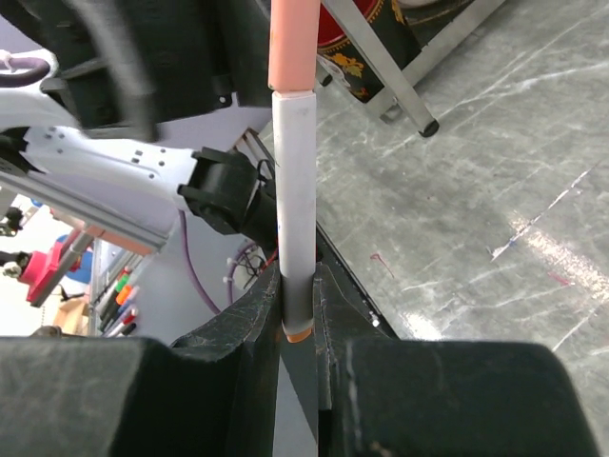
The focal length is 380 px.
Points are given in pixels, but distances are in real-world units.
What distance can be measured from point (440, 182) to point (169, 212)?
57.5 centimetres

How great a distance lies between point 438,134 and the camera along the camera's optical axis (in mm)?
422

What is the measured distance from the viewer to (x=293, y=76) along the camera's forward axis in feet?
0.322

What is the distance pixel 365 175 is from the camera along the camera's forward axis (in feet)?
1.548

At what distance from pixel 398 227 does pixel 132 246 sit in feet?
1.969

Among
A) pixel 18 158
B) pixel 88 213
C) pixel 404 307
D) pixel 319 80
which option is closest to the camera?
pixel 404 307

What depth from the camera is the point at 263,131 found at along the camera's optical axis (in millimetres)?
714

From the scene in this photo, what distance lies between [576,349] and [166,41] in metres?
0.310

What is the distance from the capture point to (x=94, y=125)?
0.513 ft

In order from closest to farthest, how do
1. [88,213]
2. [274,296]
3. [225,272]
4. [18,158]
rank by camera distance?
[274,296]
[18,158]
[225,272]
[88,213]

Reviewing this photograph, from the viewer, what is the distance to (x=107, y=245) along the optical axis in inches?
40.19

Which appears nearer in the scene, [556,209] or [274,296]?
[274,296]

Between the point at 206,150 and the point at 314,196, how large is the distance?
0.353 meters

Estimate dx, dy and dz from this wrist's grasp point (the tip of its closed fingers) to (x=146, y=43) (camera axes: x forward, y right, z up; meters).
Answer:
(0.006, -0.064, 0.095)

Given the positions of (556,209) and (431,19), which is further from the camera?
(431,19)

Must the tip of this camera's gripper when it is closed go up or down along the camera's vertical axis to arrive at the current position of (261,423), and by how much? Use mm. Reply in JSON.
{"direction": "down", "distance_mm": 25}

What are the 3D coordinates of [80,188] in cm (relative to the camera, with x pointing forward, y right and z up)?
(67.7, -42.2, 6.9)

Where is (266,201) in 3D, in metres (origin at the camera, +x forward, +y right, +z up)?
(0.487, -0.058, 0.033)

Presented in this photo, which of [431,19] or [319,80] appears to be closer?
[431,19]

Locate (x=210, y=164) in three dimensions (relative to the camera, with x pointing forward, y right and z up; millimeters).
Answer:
(435, -118, 73)

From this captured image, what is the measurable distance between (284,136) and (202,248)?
0.597m

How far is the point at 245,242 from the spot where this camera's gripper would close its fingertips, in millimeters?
443

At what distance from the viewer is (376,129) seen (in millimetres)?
496

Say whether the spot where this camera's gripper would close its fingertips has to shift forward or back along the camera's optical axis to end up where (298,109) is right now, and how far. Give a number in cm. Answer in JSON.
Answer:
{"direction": "back", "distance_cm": 4.9}

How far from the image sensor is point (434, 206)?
1.261 feet

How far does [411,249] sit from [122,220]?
591 millimetres

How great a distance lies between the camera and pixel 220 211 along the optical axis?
1.401 ft
